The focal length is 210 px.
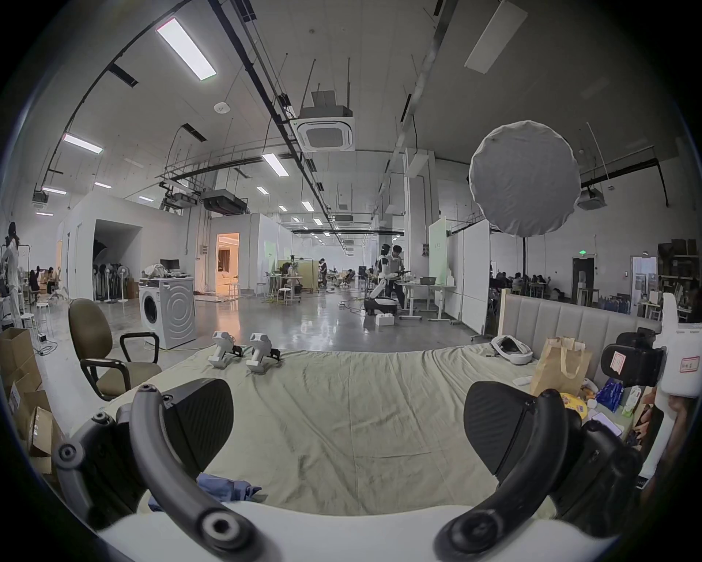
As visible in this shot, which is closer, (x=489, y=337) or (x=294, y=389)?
(x=294, y=389)

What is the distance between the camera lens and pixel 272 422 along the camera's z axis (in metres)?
0.533

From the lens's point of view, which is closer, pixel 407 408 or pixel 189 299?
pixel 407 408

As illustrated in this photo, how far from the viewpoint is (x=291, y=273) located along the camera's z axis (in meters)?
6.528

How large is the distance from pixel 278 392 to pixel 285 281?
6.101m

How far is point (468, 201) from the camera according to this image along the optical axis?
21.165 feet

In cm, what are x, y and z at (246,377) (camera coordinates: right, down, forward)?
(-46.8, 43.1, 79.7)

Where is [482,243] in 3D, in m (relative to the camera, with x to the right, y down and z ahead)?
(1.998, -0.587, 2.725)

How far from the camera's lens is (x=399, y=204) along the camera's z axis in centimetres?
722.8

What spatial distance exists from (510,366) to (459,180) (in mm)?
7374

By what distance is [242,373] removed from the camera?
0.826m

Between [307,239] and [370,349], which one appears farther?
[307,239]

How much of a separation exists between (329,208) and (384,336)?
636.8 centimetres

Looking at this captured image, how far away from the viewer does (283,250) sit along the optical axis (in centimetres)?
767.3

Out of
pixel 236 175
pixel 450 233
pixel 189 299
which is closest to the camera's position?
pixel 189 299

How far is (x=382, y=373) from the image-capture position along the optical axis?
919mm

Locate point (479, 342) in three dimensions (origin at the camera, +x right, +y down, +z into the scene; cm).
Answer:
(184.2, 86.1, 252.8)

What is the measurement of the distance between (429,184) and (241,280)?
282.76 inches

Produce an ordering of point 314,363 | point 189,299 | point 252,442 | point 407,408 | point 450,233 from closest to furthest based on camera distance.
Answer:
1. point 252,442
2. point 407,408
3. point 314,363
4. point 189,299
5. point 450,233

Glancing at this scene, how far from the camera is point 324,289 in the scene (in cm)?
758.3

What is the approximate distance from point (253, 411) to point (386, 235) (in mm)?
7457

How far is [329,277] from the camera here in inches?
302.72

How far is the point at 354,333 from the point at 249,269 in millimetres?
5164
